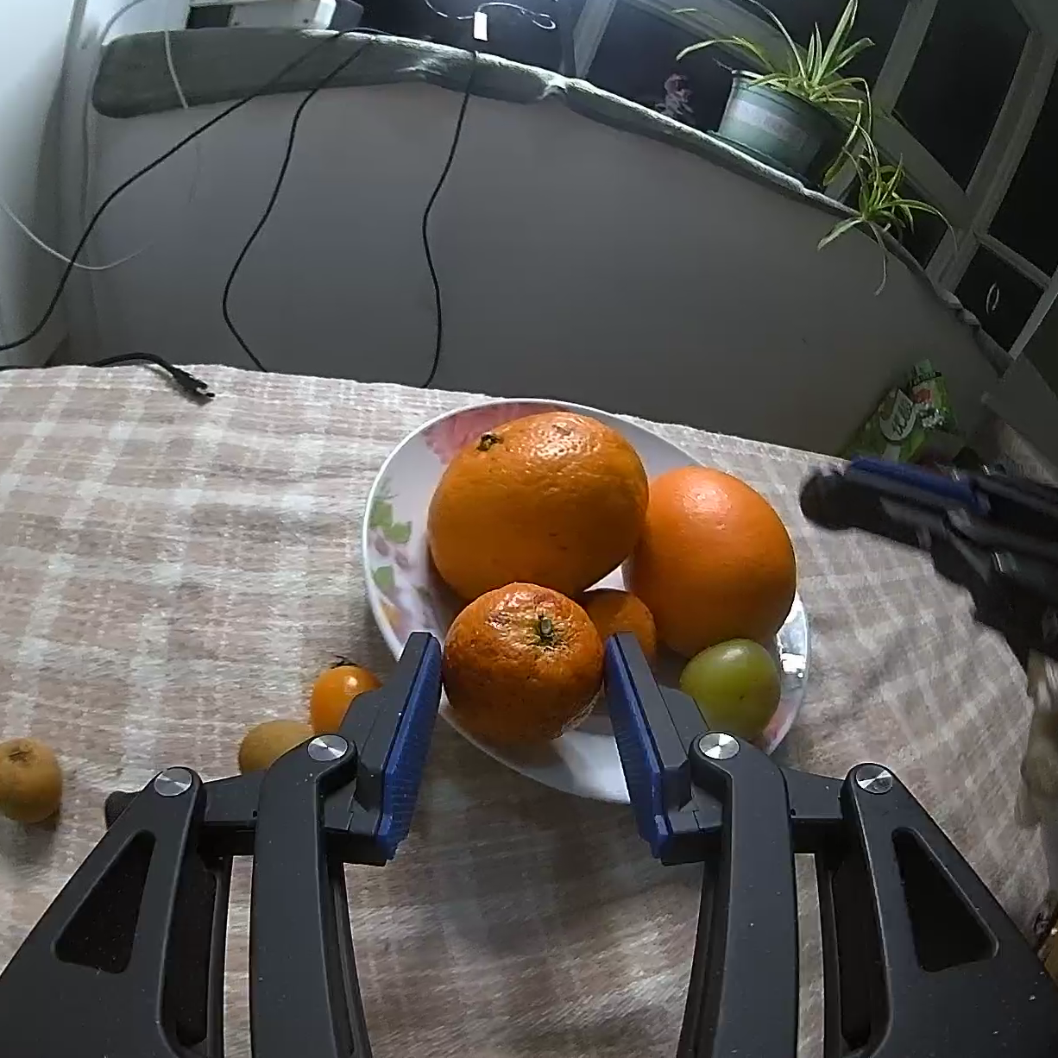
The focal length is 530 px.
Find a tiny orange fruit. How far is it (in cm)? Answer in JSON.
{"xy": [521, 658], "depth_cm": 11.0}
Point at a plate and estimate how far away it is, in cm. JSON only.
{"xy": [406, 592], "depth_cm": 15.9}
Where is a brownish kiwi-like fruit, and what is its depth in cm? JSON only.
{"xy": [272, 740], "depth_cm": 11.9}
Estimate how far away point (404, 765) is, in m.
0.080
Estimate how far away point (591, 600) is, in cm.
16.8
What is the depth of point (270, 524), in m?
0.190
